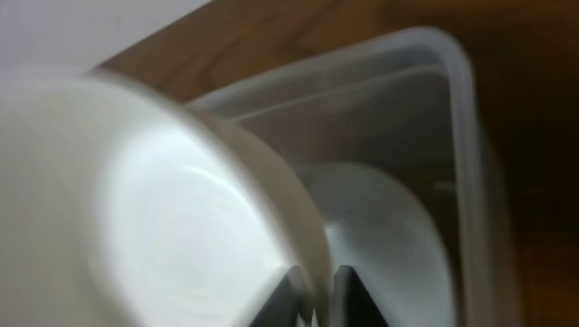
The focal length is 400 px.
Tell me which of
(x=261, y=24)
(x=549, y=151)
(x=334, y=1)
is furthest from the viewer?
(x=261, y=24)

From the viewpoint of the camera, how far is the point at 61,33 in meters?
0.525

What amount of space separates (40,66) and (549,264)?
2.318ft

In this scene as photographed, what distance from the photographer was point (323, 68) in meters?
0.146

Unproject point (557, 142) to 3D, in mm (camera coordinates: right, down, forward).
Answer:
(123, -9, 170)

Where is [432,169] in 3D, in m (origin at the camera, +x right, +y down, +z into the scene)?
(0.075, 0.003, 0.200)

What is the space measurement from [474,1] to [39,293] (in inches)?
9.80

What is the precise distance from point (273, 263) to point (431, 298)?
0.097 meters

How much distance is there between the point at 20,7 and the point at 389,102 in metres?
0.516

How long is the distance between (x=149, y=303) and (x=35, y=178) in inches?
2.20

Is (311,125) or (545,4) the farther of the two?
(545,4)

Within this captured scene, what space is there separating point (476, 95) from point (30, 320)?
8.41 inches

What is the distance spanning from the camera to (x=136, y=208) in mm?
135

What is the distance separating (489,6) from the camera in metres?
0.212

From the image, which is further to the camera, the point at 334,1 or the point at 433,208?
the point at 334,1

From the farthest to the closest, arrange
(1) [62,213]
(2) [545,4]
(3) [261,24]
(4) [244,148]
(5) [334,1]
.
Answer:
1. (3) [261,24]
2. (5) [334,1]
3. (2) [545,4]
4. (1) [62,213]
5. (4) [244,148]

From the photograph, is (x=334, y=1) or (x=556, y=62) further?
(x=334, y=1)

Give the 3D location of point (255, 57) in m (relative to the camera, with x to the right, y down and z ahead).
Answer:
(-0.028, -0.091, 0.339)

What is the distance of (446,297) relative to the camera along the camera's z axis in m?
0.177

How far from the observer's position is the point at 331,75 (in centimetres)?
14.3

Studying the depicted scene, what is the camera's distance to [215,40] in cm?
38.9

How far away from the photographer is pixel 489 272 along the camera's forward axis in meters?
0.173

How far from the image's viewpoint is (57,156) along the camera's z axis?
0.134 m
